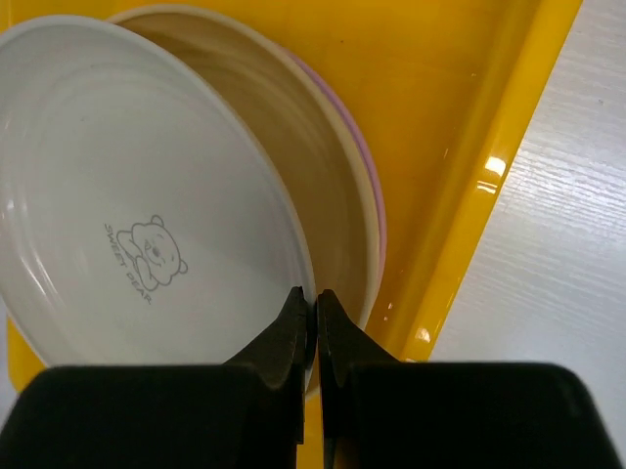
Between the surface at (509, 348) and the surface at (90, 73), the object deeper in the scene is the surface at (509, 348).
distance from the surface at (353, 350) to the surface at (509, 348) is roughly 17 cm
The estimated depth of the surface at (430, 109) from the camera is 20 cm.
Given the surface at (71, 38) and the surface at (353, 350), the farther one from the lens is the surface at (71, 38).
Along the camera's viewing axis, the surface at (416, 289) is 21 cm out.
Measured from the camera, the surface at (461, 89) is 19 cm away.
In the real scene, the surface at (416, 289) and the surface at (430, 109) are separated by 10 cm, point to point.
